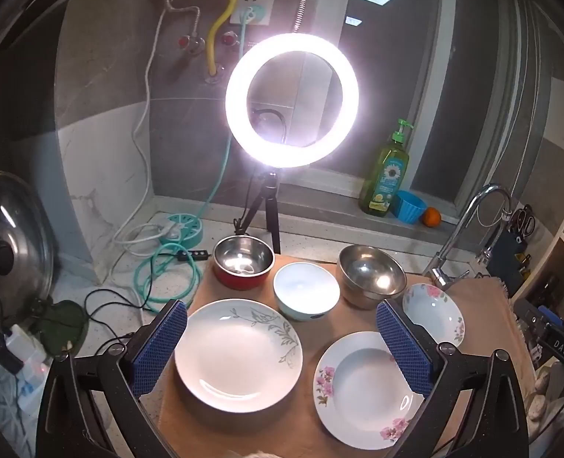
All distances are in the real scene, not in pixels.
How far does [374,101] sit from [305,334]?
63.0cm

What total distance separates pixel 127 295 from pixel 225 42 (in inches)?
21.86

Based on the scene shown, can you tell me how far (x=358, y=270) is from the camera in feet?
1.44

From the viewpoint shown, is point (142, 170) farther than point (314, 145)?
Yes

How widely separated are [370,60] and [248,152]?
0.49 metres

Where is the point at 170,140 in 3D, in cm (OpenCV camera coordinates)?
(-27.8, -22.3, 48.9)

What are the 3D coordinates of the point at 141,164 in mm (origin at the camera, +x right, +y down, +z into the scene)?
(-354, -163, 476)

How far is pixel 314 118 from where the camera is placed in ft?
1.83

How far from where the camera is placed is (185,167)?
1.749ft

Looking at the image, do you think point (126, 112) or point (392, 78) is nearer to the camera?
point (126, 112)

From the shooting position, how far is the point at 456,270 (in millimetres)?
605

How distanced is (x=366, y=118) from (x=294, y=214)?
14.15 inches

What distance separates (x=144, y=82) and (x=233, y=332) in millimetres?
565

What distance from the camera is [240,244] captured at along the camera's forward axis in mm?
429

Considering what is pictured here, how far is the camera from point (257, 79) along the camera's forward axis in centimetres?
39.8

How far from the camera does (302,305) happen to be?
12.64 inches

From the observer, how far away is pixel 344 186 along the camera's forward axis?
667 mm

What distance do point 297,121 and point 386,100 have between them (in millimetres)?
284

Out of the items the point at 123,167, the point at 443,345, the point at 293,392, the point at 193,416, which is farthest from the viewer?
the point at 123,167

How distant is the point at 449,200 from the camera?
0.72 metres

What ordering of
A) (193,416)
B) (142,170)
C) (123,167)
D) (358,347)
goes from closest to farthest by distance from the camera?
1. (193,416)
2. (358,347)
3. (123,167)
4. (142,170)

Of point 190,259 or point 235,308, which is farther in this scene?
point 190,259

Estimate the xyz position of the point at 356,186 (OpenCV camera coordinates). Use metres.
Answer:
(0.229, -0.130, 0.666)
